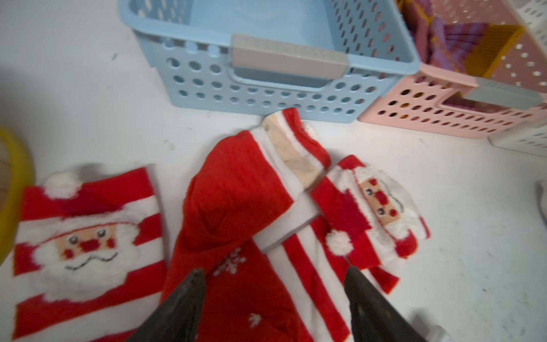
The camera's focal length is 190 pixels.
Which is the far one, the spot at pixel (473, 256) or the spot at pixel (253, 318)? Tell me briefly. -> Looks like the spot at pixel (473, 256).
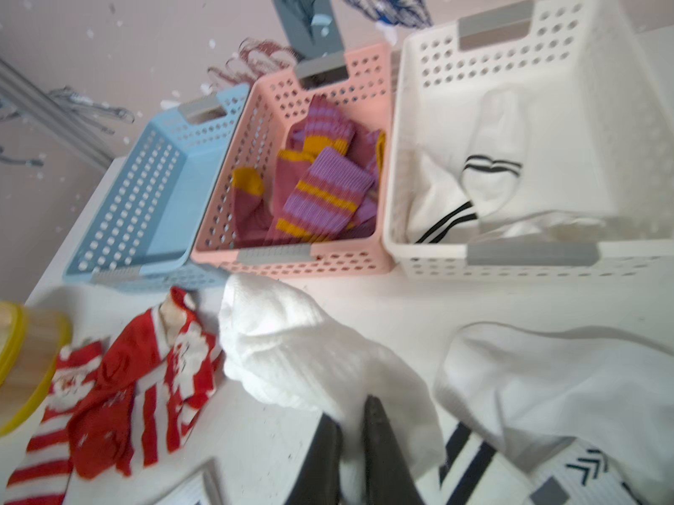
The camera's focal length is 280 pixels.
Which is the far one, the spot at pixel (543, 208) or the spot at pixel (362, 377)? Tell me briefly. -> Looks like the spot at pixel (543, 208).
